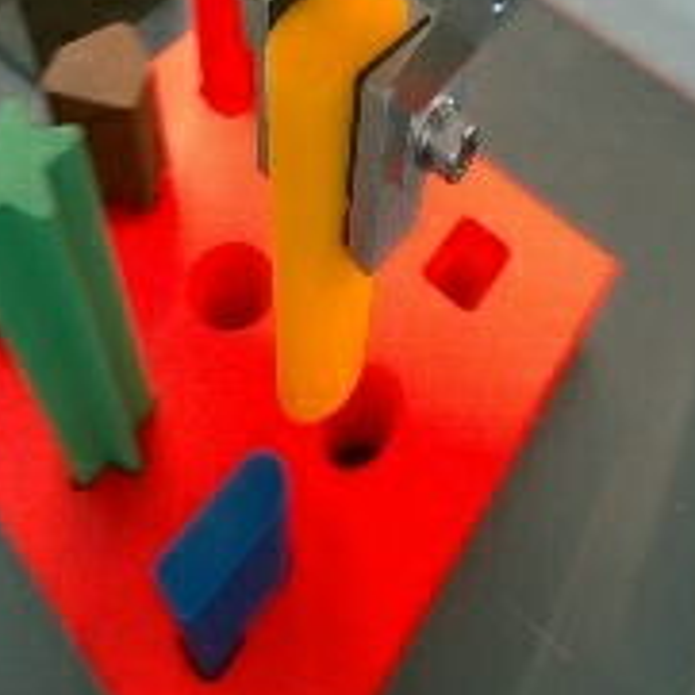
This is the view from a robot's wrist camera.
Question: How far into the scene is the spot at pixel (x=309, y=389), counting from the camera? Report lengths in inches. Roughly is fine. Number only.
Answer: 7

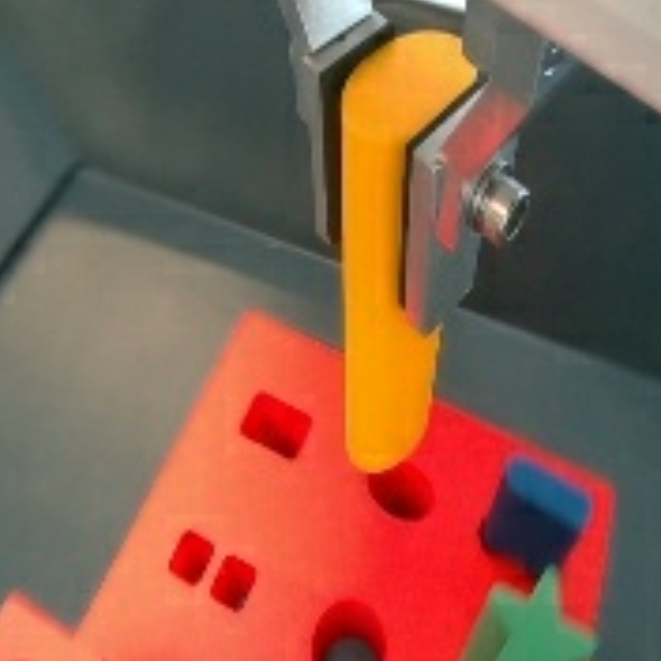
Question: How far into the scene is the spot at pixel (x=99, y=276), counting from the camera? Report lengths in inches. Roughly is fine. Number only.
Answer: 18

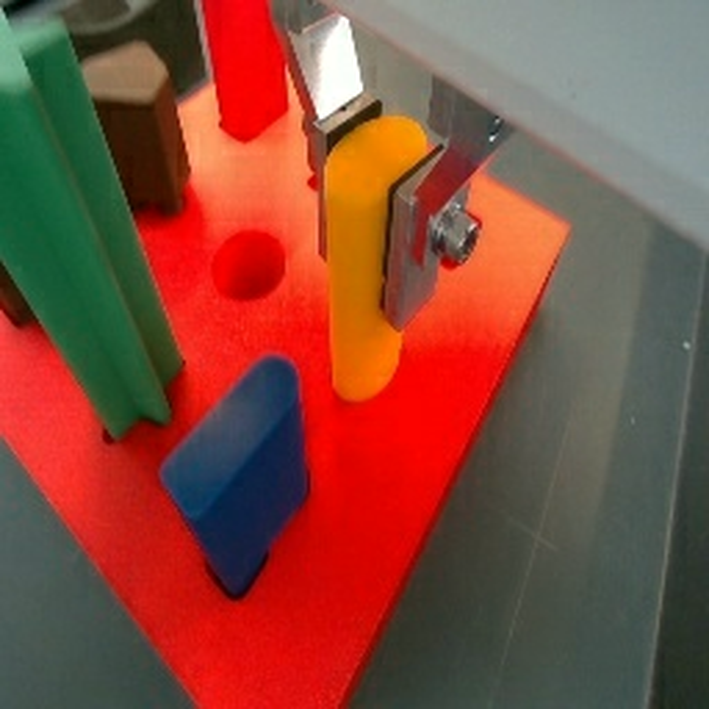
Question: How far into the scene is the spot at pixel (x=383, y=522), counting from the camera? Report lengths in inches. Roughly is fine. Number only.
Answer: 6

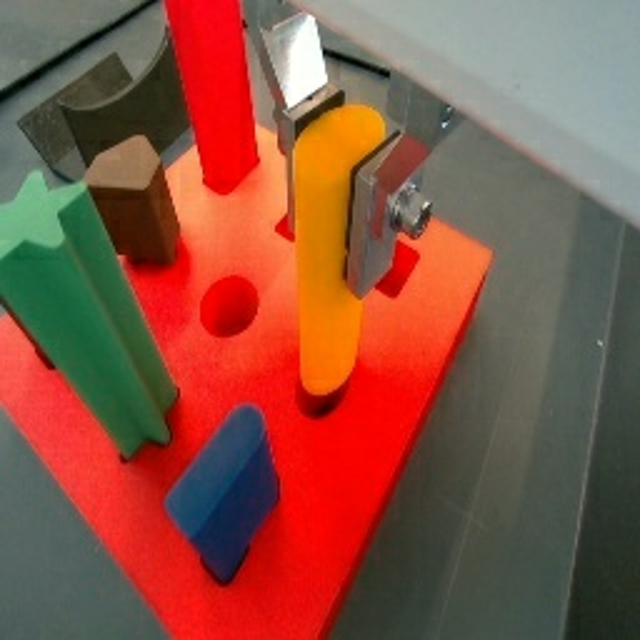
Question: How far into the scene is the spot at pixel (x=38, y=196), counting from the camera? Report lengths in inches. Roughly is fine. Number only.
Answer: 5

